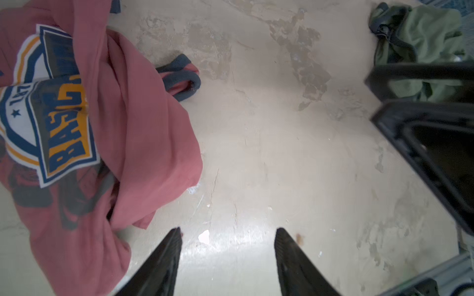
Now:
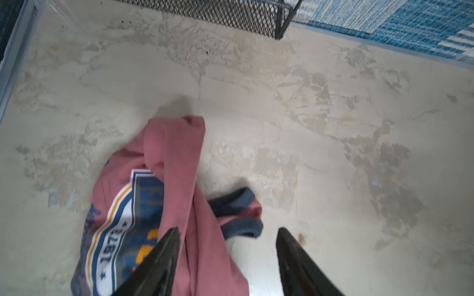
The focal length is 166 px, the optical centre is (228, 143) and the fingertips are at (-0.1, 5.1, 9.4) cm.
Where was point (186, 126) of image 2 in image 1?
out of view
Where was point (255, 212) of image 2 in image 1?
[192, 70]
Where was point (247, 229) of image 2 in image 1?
[184, 77]
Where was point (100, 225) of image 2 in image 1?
[5, 83]
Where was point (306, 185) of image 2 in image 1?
[239, 59]
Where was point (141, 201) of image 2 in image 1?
[56, 56]
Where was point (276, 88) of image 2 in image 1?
out of view
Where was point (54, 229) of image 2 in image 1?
out of view
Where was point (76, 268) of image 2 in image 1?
out of view
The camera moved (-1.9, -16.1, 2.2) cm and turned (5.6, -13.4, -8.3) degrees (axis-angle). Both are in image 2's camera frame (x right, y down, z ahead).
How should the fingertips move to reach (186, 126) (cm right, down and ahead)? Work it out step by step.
Same point in image 1: out of view, so can't triangulate
Depth by eye ≈ 19.7 cm
Right of the camera = (x − centre x) × depth / focal length = (186 − 228) × 19.7 / 166 = -5.0 cm
Down from the camera = (y − centre y) × depth / focal length = (126 − 143) × 19.7 / 166 = -2.0 cm
Offset = (right, down, depth) − fingertips = (-5.0, -2.0, 19.7) − (-0.1, 5.1, 9.4) = (-4.9, -7.1, 10.3) cm
If I closed now, would that point be between the fingertips? no
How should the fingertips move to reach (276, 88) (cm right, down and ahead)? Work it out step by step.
Same point in image 1: out of view, so can't triangulate
Depth by eye ≈ 28.1 cm
Right of the camera ≈ 8.0 cm
Down from the camera ≈ -8.8 cm
Offset = (right, down, depth) − fingertips = (8.0, -8.8, 28.1) − (-0.1, 5.1, 9.4) = (8.1, -13.9, 18.7) cm
If I closed now, would that point be between the fingertips? no
